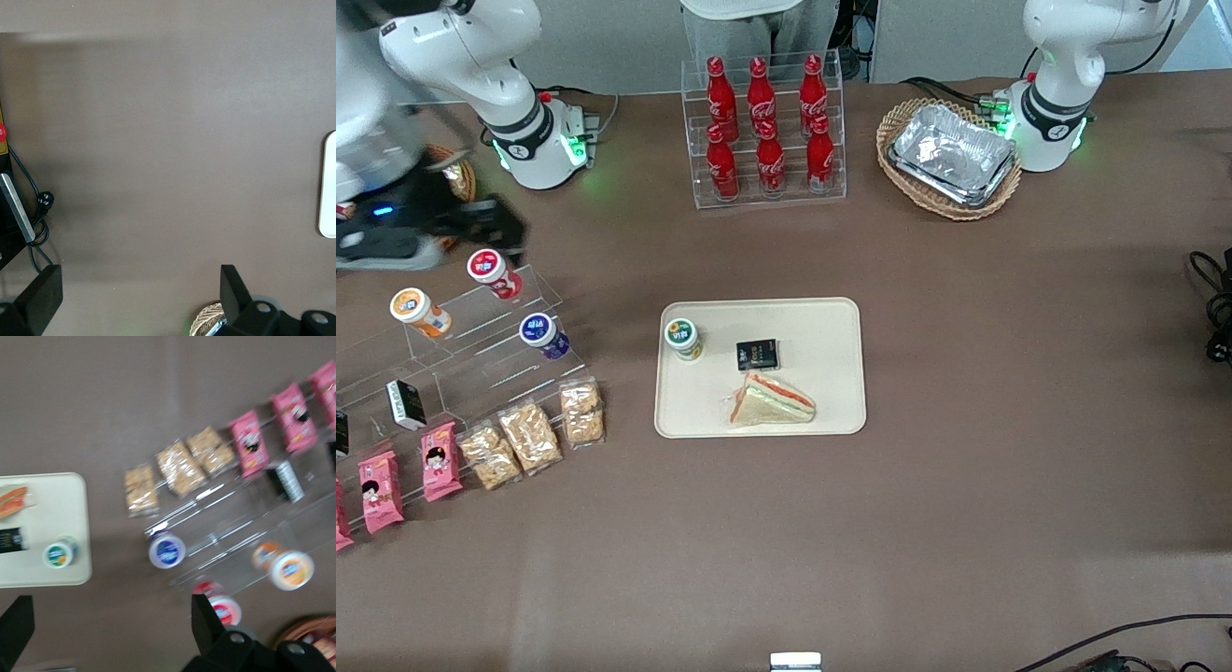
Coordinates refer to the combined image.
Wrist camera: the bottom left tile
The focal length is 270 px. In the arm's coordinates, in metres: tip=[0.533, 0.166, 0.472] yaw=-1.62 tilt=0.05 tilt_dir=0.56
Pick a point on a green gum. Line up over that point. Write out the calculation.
Green gum: pixel (59, 553)
Where the gripper would land: (134, 512)
Error right in the picture ~ -0.153 m
Error up in the picture ~ -0.077 m
Picture right, in the arm's axes = (cos(yaw), sin(yaw)) = (cos(-1.62), sin(-1.62)) = (-0.049, -0.999)
Picture up, in the arm's axes = (-sin(yaw), cos(yaw)) = (0.999, -0.049)
Move = error right * picture right + error up * picture up = -0.153 * (-0.049, -0.999) + (-0.077) * (0.999, -0.049) = (-0.069, 0.157) m
New position = tip + move = (0.533, 0.166) + (-0.069, 0.157) = (0.464, 0.323) m
Distance to move = sqrt((-0.069)**2 + 0.157**2) = 0.171 m
Lined up before moving (within 0.02 m)? 0.171 >= 0.02, so no
